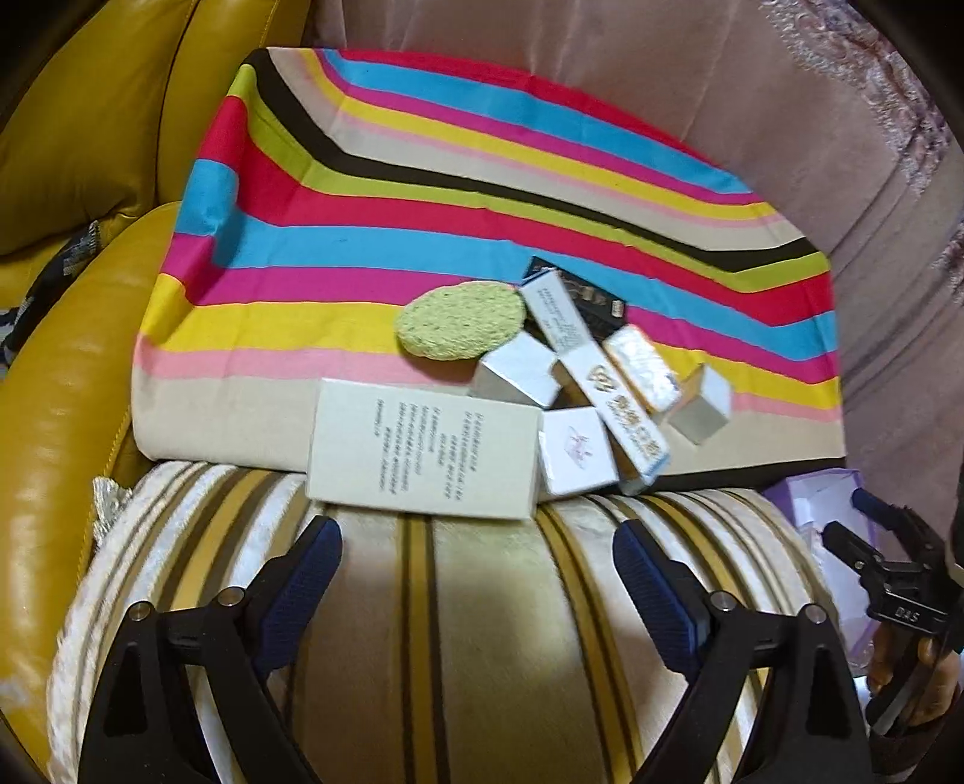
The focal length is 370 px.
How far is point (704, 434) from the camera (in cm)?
24.3
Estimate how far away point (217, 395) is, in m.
0.18
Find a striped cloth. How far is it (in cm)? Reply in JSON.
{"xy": [353, 183], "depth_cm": 32.2}
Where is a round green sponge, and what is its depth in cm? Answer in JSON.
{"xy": [467, 319], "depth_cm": 20.4}
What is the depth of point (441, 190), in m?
0.36
